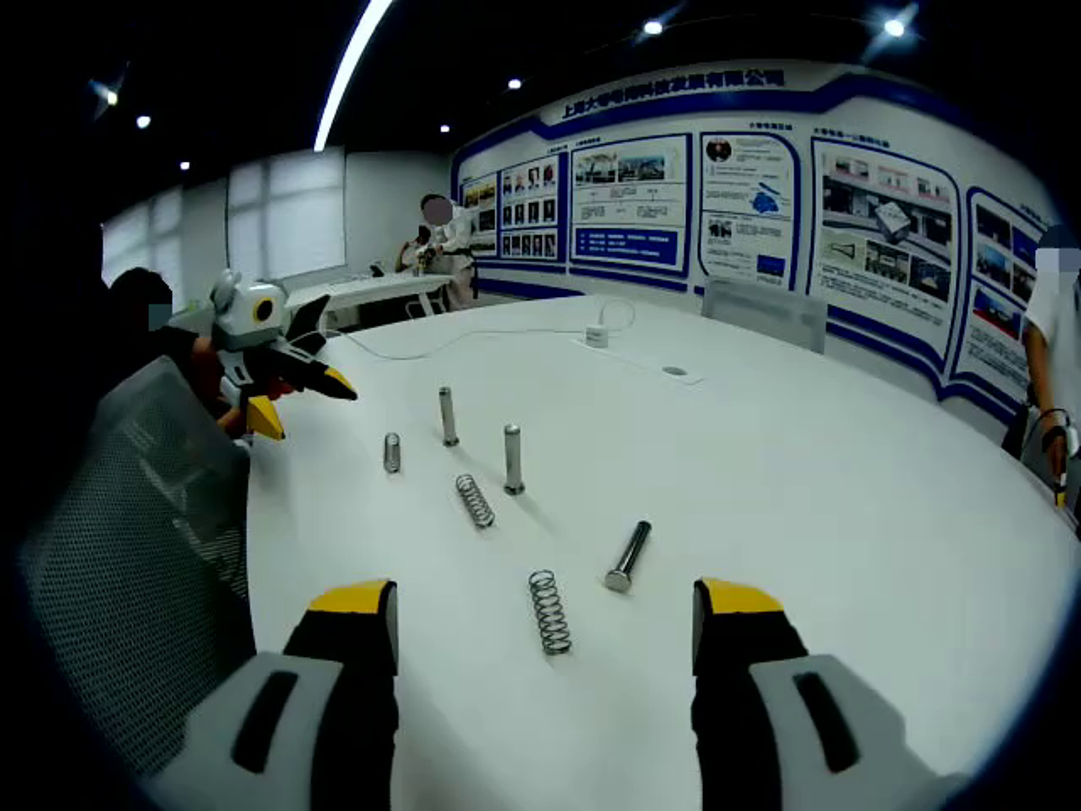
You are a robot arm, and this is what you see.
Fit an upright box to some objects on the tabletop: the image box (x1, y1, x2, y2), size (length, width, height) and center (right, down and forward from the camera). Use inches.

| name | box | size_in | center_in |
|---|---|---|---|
| metal pin | [605, 520, 652, 593] | [2.1, 0.6, 0.6] | [2.3, 3.8, 8.2] |

